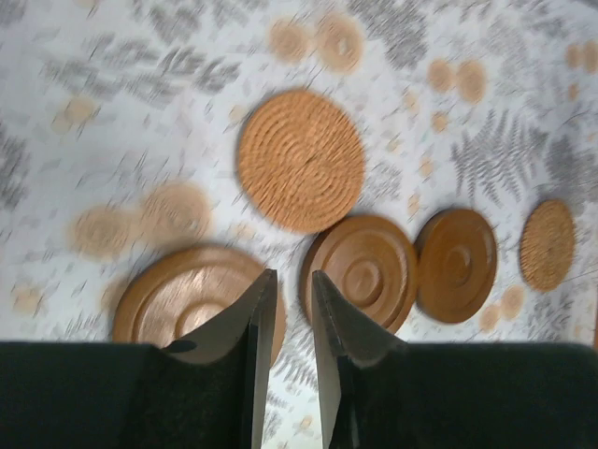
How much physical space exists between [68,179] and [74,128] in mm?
27

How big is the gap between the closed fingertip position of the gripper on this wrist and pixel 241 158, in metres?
0.115

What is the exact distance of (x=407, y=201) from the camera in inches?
12.24

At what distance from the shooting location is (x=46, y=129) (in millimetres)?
188

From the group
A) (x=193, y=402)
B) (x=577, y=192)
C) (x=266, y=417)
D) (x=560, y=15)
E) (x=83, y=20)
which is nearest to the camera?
(x=193, y=402)

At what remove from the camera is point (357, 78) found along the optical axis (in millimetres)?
275

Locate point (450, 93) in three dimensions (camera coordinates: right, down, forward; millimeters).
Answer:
(133, -122, 322)

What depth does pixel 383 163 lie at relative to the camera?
29.5 cm

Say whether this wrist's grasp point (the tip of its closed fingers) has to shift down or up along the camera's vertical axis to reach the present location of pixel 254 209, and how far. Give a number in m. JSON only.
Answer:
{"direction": "up", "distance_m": 0.032}

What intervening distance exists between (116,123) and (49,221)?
0.064 meters

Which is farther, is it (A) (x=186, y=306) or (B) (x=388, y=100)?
(B) (x=388, y=100)

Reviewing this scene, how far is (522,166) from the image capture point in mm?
382

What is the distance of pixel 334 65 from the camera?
0.265 meters

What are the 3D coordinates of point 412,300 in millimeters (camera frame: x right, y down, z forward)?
(94, 60, 308)

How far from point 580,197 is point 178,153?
47.5cm

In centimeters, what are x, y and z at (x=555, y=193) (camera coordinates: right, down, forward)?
(29.4, -4.2, 41.6)

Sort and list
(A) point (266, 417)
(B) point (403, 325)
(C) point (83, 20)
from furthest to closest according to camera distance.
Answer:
(B) point (403, 325) > (A) point (266, 417) > (C) point (83, 20)

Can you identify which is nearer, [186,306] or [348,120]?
[186,306]

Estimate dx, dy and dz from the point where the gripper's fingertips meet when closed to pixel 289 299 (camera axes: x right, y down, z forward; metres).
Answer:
(-0.005, 0.033, 0.117)

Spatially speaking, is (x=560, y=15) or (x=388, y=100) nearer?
(x=388, y=100)

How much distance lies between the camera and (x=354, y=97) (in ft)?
0.903

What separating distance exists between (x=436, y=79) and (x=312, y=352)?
9.90 inches

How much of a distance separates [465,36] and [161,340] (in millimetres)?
352

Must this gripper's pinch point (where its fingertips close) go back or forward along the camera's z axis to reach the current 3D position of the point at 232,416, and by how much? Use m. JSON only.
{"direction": "back", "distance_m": 0.089}

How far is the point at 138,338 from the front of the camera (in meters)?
0.209

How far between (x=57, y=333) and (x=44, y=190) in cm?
7.9

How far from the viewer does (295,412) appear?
279 millimetres
